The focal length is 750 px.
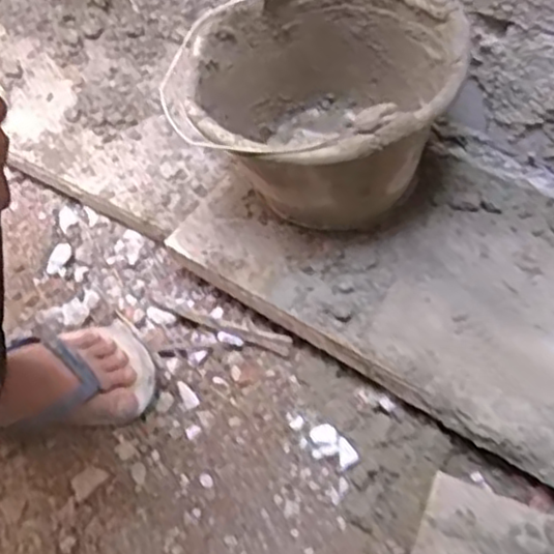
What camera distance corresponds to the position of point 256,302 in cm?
88.8

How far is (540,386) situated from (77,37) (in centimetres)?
85.2

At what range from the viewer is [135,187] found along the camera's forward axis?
3.332ft

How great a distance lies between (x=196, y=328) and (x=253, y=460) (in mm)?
169

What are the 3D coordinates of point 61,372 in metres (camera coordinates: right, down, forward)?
(-0.248, 0.104, 0.891)

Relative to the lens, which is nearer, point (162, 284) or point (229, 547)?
point (229, 547)

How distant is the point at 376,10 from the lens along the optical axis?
33.96 inches

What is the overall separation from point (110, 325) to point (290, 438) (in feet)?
0.845

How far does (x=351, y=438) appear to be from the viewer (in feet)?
2.809

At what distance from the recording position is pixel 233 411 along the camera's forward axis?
0.888 meters

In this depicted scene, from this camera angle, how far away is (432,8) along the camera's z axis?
0.823 metres

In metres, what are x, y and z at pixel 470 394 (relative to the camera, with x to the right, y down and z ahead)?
(0.194, 0.112, 0.788)

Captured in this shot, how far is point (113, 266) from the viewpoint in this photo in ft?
3.332

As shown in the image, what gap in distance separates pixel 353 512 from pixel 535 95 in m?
0.512

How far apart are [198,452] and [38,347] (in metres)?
0.223

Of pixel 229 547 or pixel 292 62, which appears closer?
pixel 229 547

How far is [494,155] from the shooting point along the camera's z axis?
98.1 cm

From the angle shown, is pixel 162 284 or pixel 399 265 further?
pixel 162 284

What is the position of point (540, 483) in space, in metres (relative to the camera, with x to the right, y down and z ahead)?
(0.261, 0.198, 0.799)

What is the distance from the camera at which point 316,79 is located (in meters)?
0.945

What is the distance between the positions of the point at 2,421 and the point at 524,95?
0.717 m
